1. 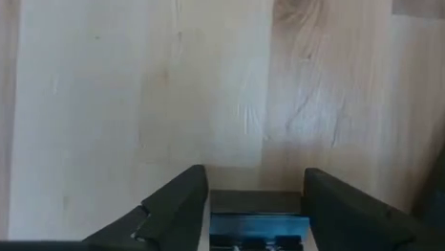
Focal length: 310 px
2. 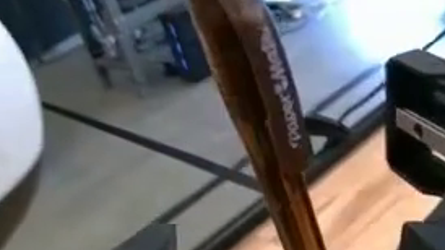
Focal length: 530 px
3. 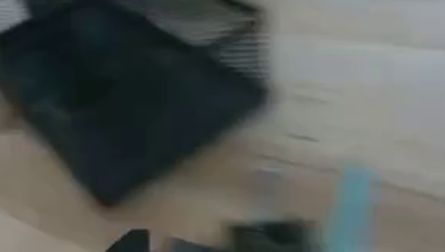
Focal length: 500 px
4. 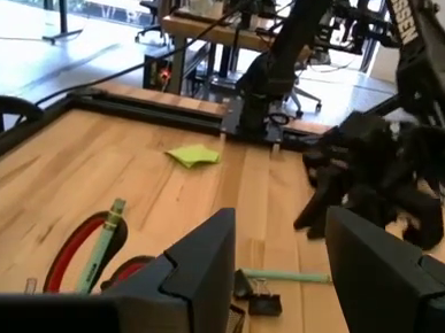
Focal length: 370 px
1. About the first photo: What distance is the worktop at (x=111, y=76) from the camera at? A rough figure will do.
The worktop at (x=111, y=76) sits about 4in away.
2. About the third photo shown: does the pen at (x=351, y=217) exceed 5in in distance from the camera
Yes.
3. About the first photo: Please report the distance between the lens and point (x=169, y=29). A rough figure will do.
Point (x=169, y=29) sits about 4in away.
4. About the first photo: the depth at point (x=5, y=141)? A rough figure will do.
Roughly 4in from the viewpoint.
